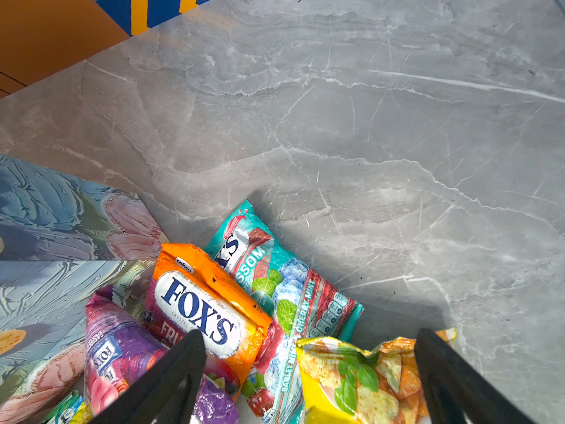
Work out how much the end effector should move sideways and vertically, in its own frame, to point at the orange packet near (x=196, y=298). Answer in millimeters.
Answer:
102 to the left, then 72 down
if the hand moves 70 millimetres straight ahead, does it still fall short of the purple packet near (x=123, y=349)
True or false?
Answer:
False.
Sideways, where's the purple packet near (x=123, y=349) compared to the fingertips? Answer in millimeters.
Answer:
146 to the left
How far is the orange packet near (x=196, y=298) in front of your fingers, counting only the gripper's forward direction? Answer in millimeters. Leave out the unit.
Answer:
91
